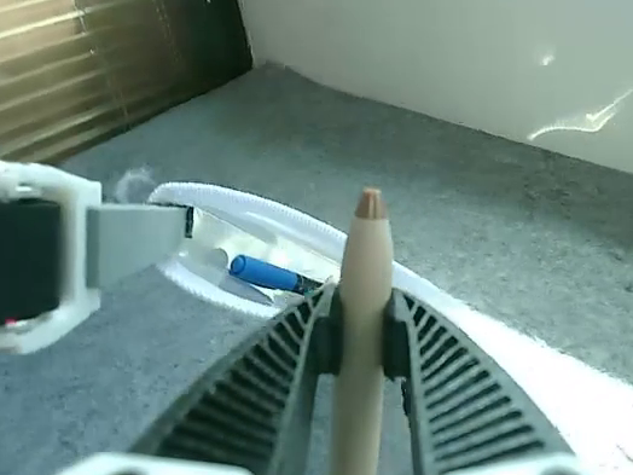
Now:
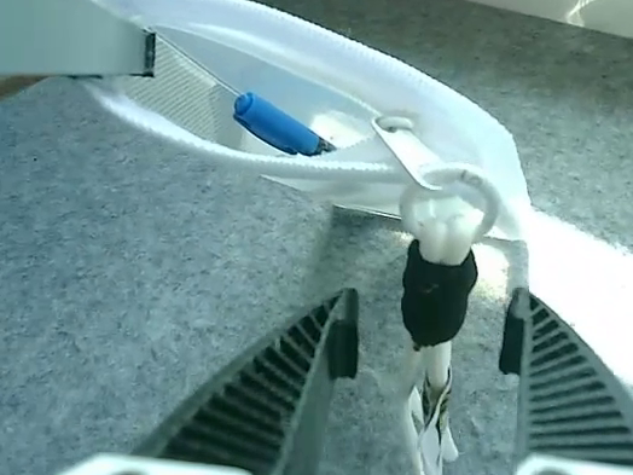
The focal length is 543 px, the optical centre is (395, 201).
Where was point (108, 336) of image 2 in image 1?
[106, 443]
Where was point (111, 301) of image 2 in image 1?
[106, 409]
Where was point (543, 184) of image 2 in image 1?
[476, 285]
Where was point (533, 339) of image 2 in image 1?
on the gripper
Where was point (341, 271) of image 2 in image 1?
hidden
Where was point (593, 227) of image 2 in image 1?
[517, 323]
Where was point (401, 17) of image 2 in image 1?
[353, 127]
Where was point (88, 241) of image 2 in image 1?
[80, 351]
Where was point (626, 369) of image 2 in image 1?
hidden
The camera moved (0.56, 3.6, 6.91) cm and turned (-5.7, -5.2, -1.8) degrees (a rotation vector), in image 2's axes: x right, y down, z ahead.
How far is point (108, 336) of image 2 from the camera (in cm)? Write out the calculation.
Match in image 1: (106, 443)
Lens distortion: small
Corrected for the turn = (106, 443) rotated by (5.7, 5.2, 1.8) degrees = (170, 365)
Shift in x = 170 - 108 = 62 px
Pixels from centre = 170 - 395 = -225 px
Depth = (focal length * move right - pixels from centre * move ahead) / shift = (543 * 0.56 - (-225) * 6.91) / 62 = (304.08 - (-1554.75)) / 62 = 1858.83 / 62 = 30.0 cm
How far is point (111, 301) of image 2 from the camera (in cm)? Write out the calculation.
Match in image 1: (106, 409)
Lens distortion: small
Corrected for the turn = (106, 409) rotated by (5.7, 5.2, 1.8) degrees = (169, 334)
Shift in x = 169 - 111 = 58 px
Pixels from centre = 169 - 395 = -226 px
Depth = (focal length * move right - pixels from centre * move ahead) / shift = (543 * 0.56 - (-226) * 6.91) / 58 = (304.08 - (-1561.66)) / 58 = 1865.74 / 58 = 32.2 cm
